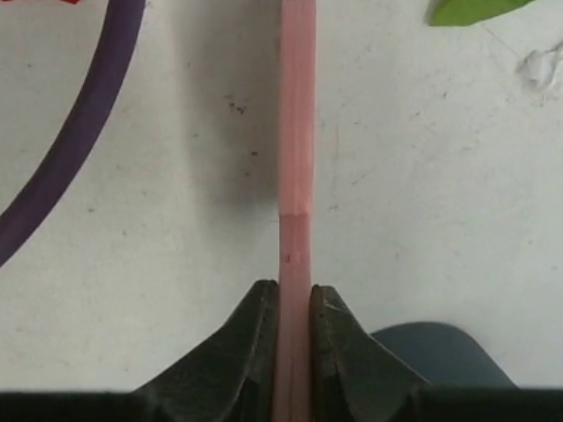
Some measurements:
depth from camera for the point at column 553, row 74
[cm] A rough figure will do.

30

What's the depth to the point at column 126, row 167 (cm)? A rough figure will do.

26

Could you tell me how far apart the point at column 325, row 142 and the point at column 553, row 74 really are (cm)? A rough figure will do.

13

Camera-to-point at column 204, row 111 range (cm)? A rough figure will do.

26

